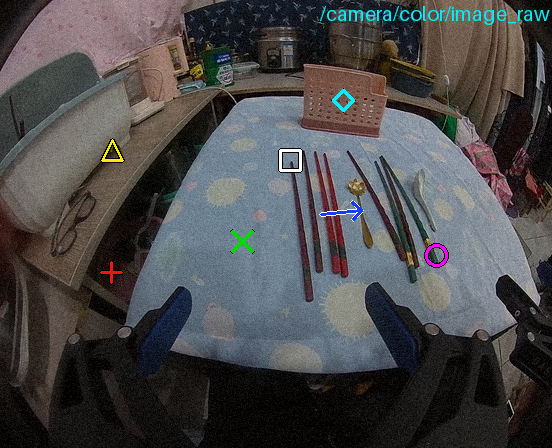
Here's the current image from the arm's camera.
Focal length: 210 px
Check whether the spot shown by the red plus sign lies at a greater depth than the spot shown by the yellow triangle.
yes
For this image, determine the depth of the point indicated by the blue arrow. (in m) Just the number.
0.280
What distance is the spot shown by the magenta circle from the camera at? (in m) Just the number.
0.224
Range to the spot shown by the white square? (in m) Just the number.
0.359
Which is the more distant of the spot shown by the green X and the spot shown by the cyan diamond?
spot shown by the cyan diamond
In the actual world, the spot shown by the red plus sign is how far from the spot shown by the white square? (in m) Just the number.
0.608
